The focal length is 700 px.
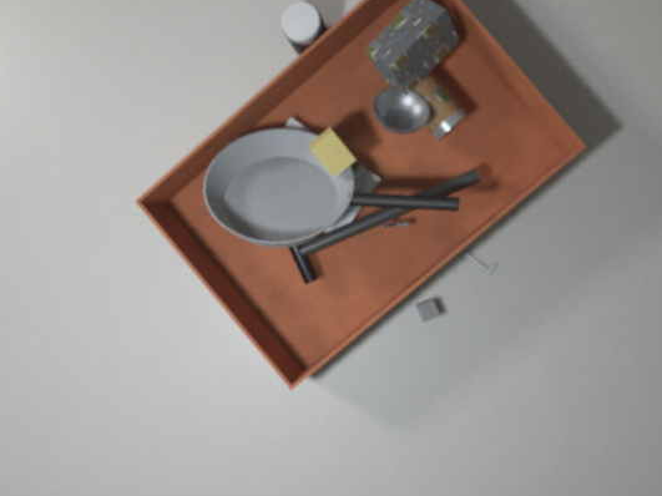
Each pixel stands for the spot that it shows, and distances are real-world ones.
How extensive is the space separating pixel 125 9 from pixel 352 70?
0.426 meters

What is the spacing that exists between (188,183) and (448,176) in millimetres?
460

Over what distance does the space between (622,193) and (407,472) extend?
610 millimetres

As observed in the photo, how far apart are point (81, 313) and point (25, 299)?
0.110m

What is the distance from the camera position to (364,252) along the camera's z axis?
1.224 metres

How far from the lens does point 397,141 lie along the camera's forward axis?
1.214 m

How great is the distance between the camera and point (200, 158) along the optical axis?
1181 millimetres

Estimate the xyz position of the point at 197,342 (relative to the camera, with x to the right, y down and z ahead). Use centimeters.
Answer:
(-24.1, 17.0, 126.4)

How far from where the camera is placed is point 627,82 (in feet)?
3.840

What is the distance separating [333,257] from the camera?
1.230 m

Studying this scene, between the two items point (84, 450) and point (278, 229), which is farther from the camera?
point (84, 450)

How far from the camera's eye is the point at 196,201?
1258 mm

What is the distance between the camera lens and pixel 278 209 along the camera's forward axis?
114.0 centimetres

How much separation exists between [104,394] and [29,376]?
14.6 cm

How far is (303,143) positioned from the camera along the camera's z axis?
119.2cm

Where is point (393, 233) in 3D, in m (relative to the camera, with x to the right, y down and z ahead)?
(0.109, -0.025, 1.217)

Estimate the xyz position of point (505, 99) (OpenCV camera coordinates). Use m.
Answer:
(0.299, -0.255, 1.191)

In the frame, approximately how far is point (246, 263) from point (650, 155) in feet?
2.357

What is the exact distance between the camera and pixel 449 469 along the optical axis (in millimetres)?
1215
